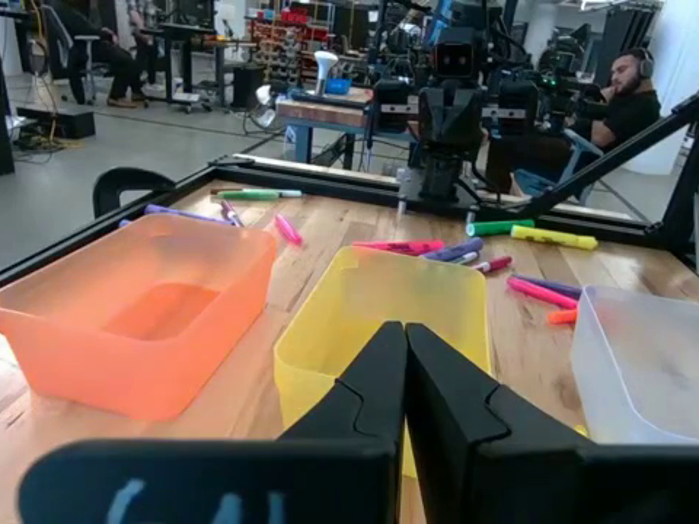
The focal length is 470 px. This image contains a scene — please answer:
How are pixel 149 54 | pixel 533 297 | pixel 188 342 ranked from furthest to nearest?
pixel 149 54, pixel 533 297, pixel 188 342

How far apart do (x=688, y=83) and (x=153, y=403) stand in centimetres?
454.1

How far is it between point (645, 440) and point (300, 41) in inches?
151.10

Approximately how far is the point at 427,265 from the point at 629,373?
0.20 m

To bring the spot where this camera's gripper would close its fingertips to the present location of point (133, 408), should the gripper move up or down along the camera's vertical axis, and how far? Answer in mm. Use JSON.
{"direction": "down", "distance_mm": 71}

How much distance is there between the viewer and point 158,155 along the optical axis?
11.879ft

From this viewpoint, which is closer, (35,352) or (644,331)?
(35,352)

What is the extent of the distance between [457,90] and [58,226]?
2466 millimetres

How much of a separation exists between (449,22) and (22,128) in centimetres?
381.5

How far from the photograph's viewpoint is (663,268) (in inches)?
24.92

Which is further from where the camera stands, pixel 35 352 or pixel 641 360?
pixel 641 360

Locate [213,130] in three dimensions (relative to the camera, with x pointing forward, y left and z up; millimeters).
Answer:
(4311, 1225, 1189)

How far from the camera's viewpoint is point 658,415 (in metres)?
0.35

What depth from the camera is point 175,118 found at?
4572mm

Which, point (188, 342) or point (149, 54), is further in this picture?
point (149, 54)

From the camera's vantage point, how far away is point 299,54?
3609 millimetres

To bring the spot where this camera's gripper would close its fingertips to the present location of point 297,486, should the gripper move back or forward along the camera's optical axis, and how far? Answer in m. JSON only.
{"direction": "back", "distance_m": 0.074}

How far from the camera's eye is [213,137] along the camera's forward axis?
4.11 meters

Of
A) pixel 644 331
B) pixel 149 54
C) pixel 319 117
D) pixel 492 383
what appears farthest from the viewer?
pixel 149 54

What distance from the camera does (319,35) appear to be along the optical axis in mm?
3568

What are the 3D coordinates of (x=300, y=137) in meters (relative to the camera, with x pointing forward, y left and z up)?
(1.715, 0.175, 0.449)

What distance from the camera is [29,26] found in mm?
3664

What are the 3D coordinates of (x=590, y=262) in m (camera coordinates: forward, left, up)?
(0.620, -0.324, -0.001)

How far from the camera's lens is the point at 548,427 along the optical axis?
0.06m

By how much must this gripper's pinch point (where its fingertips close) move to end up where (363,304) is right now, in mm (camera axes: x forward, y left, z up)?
(326, 1, -19)

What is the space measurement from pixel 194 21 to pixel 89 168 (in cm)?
167.6

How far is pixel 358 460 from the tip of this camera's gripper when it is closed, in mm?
76
